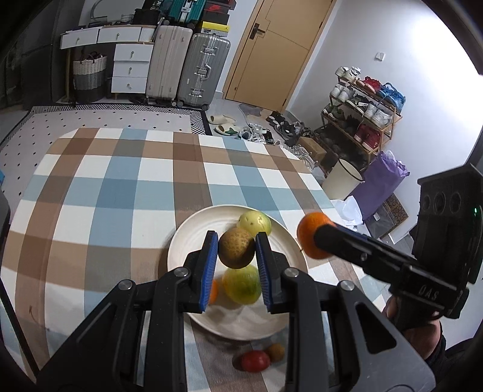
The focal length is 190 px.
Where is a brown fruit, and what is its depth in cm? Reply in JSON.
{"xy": [236, 248], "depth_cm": 12.4}
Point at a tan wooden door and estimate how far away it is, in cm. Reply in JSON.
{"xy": [281, 51], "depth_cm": 178.4}
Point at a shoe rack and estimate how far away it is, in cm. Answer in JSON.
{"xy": [365, 112], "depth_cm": 110.6}
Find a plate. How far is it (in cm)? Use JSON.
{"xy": [181, 241], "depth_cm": 22.6}
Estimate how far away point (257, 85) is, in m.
2.109
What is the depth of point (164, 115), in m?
1.376
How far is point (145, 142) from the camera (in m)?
0.369
